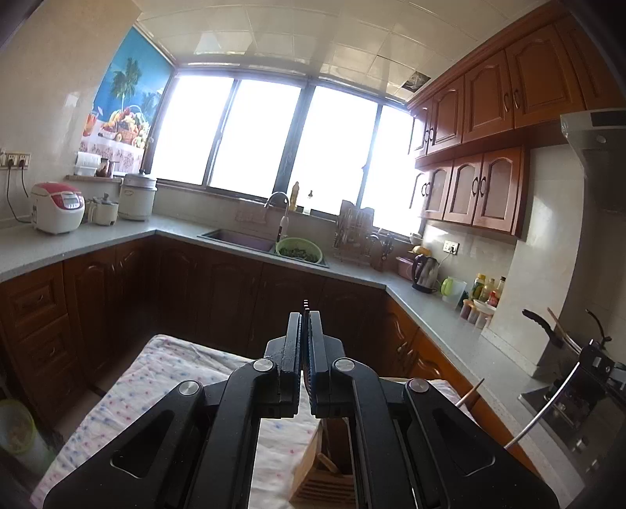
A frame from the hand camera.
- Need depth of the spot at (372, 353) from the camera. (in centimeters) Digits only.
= 126.3
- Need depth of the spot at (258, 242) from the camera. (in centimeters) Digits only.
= 168.1
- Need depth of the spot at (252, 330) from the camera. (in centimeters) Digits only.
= 139.7
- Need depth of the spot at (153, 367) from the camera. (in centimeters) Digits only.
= 38.2
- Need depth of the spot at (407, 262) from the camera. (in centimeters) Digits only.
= 158.2
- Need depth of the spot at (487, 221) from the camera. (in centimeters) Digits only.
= 89.7
